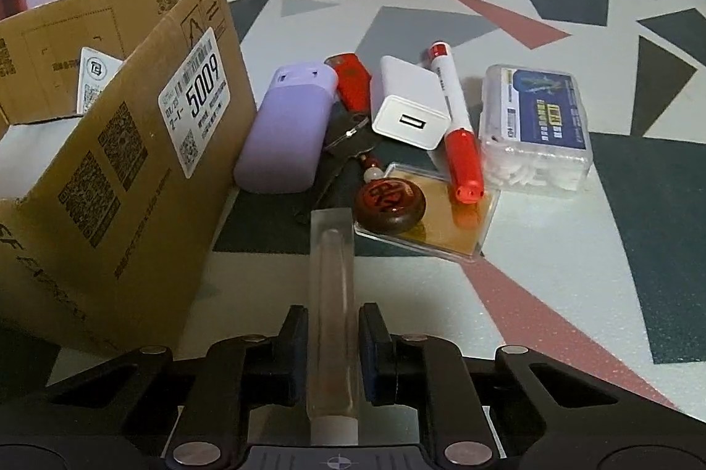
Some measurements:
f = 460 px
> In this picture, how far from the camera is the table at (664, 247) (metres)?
0.178 m.
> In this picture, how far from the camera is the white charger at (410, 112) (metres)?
0.226 m.
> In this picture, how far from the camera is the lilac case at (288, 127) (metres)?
0.238 m.
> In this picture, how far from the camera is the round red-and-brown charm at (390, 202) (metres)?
0.197 m.
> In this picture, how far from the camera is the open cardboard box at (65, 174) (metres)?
0.109 m.
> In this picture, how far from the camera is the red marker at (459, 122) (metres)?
0.229 m.
